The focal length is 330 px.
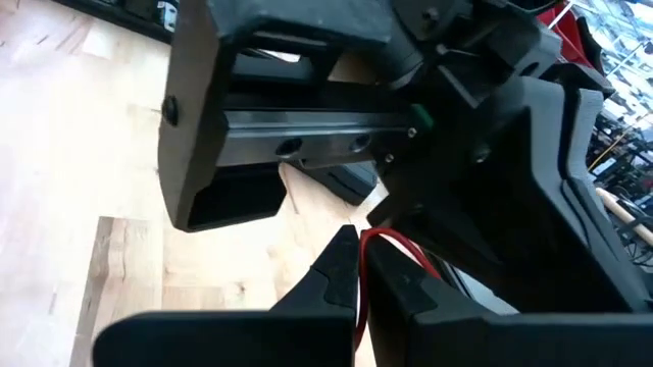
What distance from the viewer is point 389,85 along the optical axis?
9.4 centimetres

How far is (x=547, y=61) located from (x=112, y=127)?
34.0 centimetres

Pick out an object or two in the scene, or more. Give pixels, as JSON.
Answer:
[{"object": "reddish-orange cord", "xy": [412, 248]}, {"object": "red cord", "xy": [364, 243]}]

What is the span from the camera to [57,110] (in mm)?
287

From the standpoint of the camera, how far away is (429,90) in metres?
0.08

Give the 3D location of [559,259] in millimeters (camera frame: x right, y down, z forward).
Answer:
(59, 19, 83)

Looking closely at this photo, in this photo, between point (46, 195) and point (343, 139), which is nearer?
point (343, 139)

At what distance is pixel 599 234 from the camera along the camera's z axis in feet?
0.27

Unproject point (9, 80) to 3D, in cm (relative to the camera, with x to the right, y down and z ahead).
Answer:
(-27.5, -9.1, 28.3)

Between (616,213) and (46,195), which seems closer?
(46,195)

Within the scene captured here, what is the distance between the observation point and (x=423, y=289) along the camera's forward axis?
66mm

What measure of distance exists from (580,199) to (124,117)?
0.36 meters

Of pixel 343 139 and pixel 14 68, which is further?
pixel 14 68

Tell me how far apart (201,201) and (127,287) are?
18.4 centimetres

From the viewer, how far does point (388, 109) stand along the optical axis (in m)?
0.09

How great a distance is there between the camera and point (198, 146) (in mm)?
58

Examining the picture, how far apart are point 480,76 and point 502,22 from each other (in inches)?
0.84

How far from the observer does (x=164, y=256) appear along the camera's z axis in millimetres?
246
